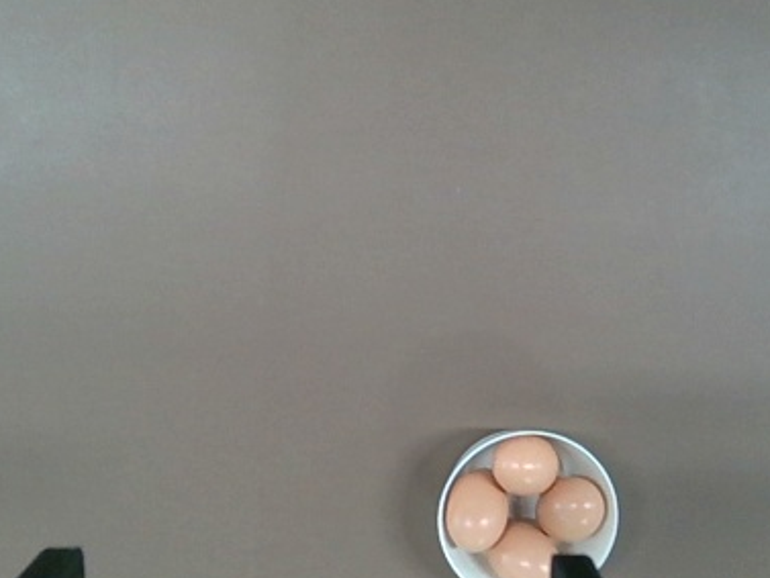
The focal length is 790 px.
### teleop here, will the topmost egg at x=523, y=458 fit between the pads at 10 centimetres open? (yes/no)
Yes

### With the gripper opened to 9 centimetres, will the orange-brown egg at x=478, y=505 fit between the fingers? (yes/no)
Yes

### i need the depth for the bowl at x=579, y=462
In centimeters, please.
53.1 centimetres

